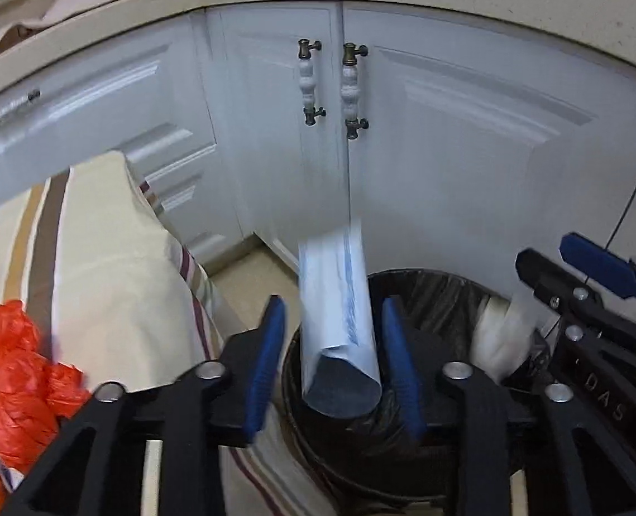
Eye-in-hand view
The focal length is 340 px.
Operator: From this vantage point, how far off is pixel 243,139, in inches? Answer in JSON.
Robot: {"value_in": 27.3}
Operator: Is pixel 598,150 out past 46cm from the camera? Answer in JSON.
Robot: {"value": false}
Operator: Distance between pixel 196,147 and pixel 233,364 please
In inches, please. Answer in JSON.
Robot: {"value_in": 29.0}
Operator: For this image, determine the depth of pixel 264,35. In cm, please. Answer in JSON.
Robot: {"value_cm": 44.2}
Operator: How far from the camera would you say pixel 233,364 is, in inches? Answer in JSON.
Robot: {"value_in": 3.5}
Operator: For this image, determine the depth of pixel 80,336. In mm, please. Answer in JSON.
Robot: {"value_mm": 167}
